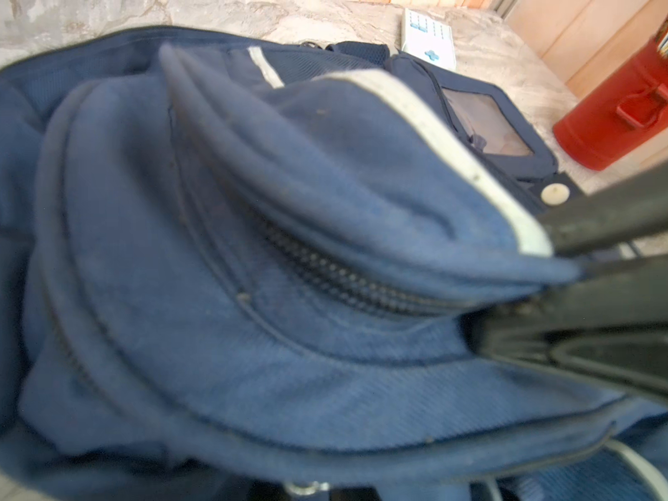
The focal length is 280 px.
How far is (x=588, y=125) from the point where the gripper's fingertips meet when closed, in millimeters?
513

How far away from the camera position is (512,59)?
20.71 inches

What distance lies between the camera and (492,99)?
1.295 ft

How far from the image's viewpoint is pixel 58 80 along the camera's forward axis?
0.419ft

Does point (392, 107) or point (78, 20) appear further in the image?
point (78, 20)

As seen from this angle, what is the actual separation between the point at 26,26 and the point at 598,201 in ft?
1.42

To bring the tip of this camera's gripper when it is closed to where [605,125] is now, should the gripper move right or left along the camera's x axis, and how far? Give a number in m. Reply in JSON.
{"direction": "right", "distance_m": 0.354}

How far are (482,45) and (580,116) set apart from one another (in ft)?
0.67

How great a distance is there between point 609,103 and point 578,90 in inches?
10.11

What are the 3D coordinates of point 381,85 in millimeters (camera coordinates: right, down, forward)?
(11, -37, 69)

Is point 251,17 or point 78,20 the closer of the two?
point 78,20

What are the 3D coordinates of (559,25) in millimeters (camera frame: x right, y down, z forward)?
(425, -399, 585)

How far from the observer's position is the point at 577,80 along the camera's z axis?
58.4cm

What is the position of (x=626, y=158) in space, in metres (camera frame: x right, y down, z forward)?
(0.449, -0.132, 0.480)

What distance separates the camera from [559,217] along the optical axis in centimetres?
5.8

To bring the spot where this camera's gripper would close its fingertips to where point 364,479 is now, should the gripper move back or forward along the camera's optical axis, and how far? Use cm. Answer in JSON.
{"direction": "back", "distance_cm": 4.0}

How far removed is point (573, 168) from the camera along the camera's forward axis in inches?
16.64

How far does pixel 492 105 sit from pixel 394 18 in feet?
0.70

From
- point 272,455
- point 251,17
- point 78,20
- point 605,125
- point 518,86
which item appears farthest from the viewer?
point 518,86

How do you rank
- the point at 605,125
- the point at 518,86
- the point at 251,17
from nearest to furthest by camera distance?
the point at 251,17
the point at 605,125
the point at 518,86

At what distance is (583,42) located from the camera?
0.56m

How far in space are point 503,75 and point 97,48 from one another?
552 mm

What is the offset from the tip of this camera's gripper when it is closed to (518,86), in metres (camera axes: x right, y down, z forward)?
(0.303, -0.300, 0.394)

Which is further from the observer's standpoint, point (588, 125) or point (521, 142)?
point (588, 125)

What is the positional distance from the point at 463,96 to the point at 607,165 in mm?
236

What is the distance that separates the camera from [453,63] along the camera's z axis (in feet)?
1.38

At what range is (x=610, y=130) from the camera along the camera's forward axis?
393mm
